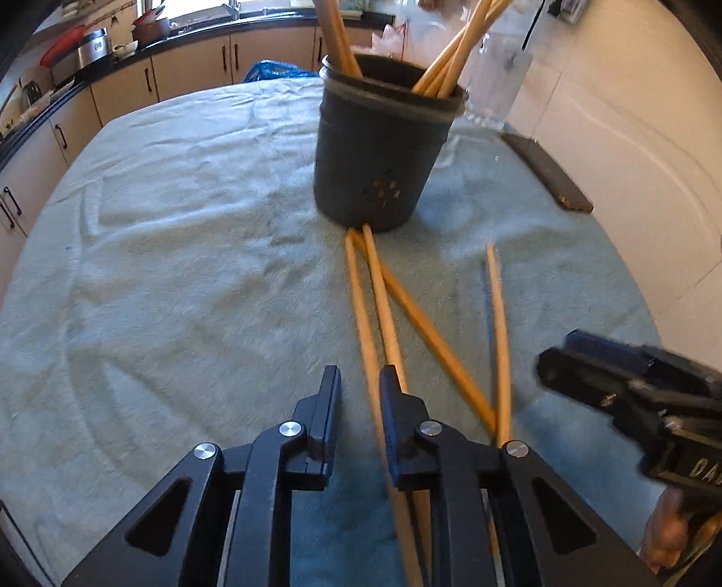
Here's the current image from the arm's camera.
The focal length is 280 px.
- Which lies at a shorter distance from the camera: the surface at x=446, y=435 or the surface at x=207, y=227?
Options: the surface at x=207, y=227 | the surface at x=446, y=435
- the surface at x=446, y=435
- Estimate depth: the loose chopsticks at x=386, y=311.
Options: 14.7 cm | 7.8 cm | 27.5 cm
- 14.7 cm
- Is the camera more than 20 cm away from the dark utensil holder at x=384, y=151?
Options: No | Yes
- No
